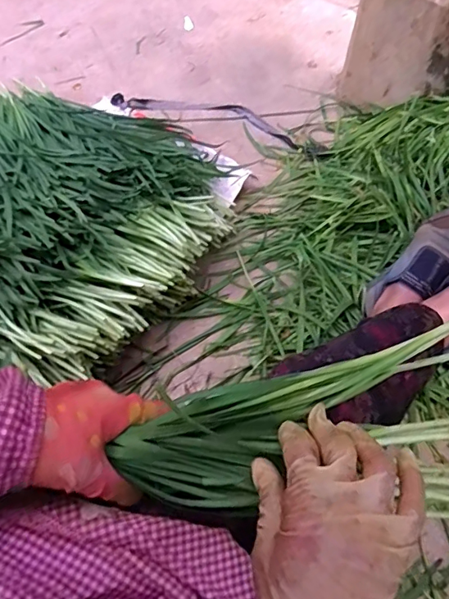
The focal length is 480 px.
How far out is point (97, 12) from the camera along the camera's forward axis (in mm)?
1241

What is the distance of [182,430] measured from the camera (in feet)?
1.197

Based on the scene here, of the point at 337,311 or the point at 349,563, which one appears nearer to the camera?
the point at 349,563

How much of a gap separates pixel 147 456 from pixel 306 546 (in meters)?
0.137

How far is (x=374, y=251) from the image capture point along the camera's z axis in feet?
2.650

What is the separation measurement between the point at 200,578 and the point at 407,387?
311mm

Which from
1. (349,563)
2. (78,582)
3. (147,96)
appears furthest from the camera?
(147,96)

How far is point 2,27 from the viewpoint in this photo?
1.182m

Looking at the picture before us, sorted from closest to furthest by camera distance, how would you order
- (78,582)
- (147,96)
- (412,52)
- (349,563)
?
(349,563), (78,582), (412,52), (147,96)

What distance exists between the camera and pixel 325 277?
786 mm

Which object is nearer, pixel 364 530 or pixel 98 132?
pixel 364 530

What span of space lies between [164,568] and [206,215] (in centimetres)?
51.5

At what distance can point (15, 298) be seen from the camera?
62.9 cm

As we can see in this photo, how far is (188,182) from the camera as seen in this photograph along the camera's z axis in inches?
31.86

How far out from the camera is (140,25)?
4.019ft

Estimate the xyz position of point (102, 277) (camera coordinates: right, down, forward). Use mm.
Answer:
(-171, -34, 693)

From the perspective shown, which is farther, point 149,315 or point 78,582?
point 149,315

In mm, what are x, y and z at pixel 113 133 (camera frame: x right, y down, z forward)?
(-193, -289, 823)

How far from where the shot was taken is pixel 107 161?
754 millimetres

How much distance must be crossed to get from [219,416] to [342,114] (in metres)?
0.892

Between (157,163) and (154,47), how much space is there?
0.579 metres

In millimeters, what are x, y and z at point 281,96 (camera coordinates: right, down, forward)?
(134, -483, 1085)

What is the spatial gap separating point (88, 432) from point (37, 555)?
105 mm
